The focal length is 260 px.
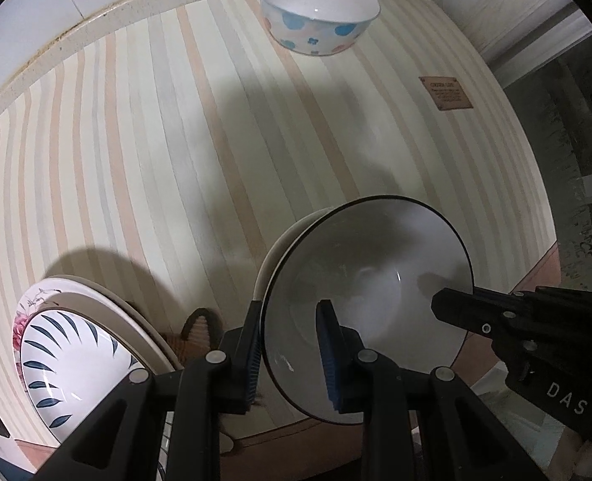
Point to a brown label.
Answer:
(447, 93)

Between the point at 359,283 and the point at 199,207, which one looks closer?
the point at 359,283

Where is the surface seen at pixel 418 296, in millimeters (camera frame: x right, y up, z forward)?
(75, -34, 144)

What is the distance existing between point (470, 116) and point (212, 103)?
29.5 cm

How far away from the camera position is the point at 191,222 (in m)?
0.187

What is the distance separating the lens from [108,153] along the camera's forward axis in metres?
0.178

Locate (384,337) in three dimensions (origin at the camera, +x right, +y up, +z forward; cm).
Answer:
(5.8, -6.3, 15.3)

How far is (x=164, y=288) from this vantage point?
0.592 feet

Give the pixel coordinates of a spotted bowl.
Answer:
[318, 12]

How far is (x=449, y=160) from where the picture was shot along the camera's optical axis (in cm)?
22.7

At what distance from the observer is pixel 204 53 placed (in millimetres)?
197

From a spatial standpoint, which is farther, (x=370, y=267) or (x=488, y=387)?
(x=488, y=387)

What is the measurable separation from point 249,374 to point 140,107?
0.784ft

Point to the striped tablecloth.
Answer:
[160, 144]

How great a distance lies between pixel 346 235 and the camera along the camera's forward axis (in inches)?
5.90

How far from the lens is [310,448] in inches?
7.34

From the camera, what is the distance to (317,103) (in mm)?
209

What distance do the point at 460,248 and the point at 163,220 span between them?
20.4cm

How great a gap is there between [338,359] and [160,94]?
250 mm
